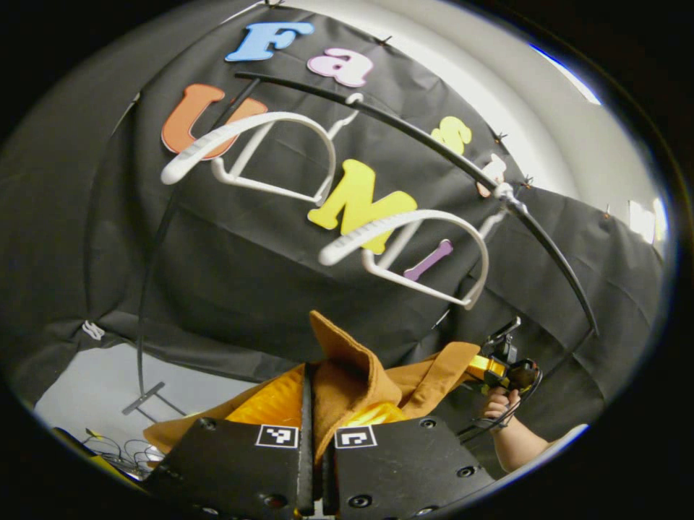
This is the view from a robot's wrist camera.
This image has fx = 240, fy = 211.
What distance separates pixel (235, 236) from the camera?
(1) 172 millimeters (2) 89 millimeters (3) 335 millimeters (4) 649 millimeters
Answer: 4
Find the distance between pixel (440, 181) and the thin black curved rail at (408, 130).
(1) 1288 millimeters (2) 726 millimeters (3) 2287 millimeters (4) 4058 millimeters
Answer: 2
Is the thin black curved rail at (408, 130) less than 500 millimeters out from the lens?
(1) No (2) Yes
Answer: 2
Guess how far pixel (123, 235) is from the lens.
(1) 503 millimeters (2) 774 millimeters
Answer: 1
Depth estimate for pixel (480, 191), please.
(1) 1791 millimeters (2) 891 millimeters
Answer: 2
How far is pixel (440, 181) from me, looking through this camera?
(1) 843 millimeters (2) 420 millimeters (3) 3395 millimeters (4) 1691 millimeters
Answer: 1
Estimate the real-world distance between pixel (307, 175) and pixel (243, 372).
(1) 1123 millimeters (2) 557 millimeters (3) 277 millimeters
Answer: 1
